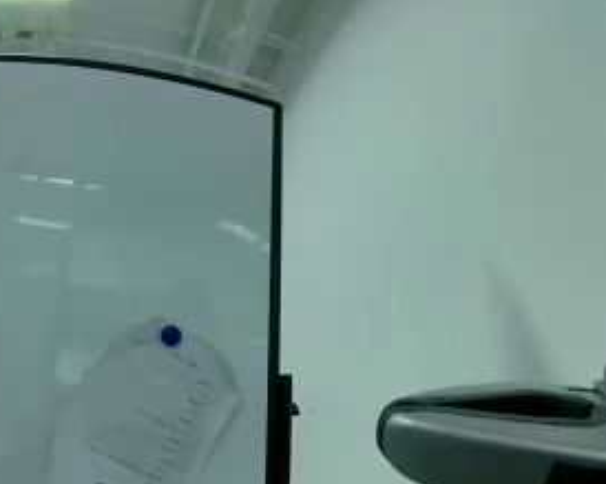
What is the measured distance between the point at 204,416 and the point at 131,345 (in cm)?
14.8

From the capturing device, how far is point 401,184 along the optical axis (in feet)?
3.09

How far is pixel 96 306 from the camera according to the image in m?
0.40

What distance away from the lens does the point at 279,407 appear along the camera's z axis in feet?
1.54

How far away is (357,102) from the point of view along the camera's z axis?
1.23 metres

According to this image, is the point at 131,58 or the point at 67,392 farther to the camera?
the point at 131,58

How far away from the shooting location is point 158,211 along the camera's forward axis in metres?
0.50

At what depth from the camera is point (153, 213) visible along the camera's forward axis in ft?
1.63

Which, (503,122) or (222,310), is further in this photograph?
(503,122)

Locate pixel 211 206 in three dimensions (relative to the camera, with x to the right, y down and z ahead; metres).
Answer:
(-0.148, -0.062, 0.549)

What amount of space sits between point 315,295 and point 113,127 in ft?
2.60

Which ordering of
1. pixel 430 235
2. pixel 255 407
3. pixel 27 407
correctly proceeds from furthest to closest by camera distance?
pixel 430 235 > pixel 255 407 > pixel 27 407

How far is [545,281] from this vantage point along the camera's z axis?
55.5 cm

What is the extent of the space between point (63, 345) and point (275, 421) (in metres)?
0.34

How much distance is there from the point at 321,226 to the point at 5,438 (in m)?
1.08

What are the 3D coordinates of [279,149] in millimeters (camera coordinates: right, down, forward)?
(-42, -180, 663)

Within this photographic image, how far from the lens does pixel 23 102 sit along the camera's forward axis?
0.46 metres

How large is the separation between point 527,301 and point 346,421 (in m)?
0.54

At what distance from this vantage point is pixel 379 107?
1.12 meters

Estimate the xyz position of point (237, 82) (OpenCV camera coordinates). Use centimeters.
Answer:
(-37.8, -101.3, 209.8)

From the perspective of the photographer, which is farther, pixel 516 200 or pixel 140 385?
pixel 516 200

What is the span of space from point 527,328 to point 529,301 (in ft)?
0.16

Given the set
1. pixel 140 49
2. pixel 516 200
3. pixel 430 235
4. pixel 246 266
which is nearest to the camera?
pixel 246 266
